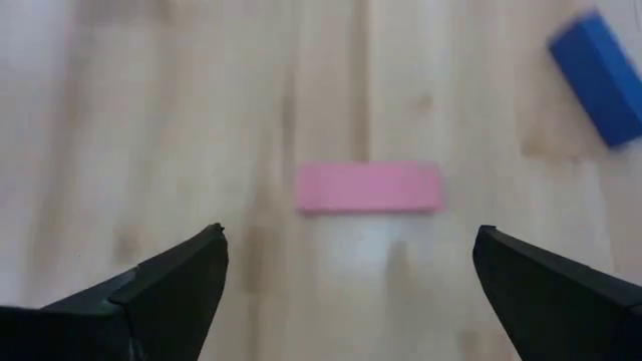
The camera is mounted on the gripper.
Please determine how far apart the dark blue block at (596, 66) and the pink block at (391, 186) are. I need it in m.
0.133m
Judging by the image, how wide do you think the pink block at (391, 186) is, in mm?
24mm
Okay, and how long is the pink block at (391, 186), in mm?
73mm
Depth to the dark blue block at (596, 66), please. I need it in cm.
17.6cm
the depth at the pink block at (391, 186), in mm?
163mm
